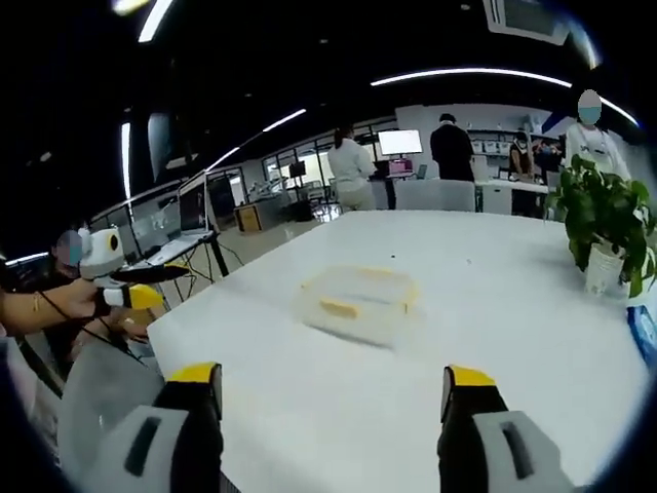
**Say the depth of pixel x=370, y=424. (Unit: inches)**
7.4 inches

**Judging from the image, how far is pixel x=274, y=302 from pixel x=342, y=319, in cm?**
17.7 centimetres

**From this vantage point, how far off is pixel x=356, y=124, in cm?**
383.6 centimetres

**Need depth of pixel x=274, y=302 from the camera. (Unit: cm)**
47.6 centimetres

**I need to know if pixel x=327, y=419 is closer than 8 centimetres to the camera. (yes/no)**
No

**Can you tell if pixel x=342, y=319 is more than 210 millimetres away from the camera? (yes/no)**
Yes

